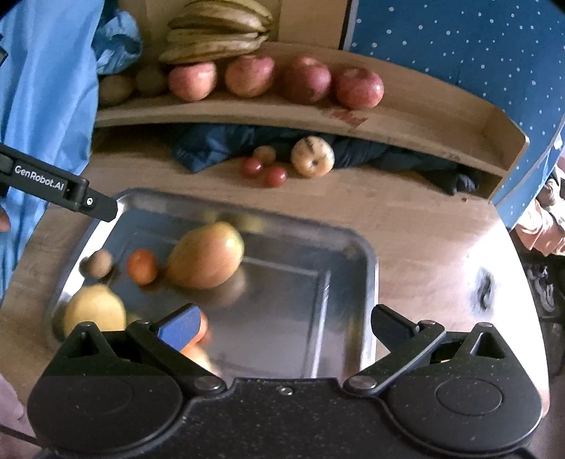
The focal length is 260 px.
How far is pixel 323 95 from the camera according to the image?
0.979 ft

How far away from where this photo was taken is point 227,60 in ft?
0.932

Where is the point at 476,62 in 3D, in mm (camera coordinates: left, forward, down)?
(-300, 258, -282)

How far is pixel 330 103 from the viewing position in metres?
0.321

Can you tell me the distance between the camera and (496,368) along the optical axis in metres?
0.050

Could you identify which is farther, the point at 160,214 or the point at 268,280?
the point at 160,214

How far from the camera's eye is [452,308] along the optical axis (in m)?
0.240

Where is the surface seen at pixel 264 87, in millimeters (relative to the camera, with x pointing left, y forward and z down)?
(27, 297, -198)

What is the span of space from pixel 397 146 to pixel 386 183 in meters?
0.056

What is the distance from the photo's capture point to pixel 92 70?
0.226 m

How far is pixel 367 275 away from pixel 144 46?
17.69 inches

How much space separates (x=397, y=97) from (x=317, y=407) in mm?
421

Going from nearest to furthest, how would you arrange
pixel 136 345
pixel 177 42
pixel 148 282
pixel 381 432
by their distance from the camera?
pixel 381 432, pixel 136 345, pixel 148 282, pixel 177 42

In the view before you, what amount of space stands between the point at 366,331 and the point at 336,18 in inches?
15.20

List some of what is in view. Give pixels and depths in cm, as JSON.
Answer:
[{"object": "brown nut", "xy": [99, 263], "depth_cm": 20.9}, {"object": "pale striped fruit", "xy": [313, 156], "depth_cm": 29.8}, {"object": "yellow fruit", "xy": [94, 311], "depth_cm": 15.5}, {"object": "mango", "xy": [207, 255], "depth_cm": 20.2}, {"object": "metal tray", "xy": [282, 317], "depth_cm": 22.5}, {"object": "wooden table", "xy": [405, 226], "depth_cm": 29.8}]

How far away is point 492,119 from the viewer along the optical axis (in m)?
0.316

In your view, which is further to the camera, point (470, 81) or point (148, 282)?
point (470, 81)

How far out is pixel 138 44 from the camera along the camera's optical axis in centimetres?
24.9
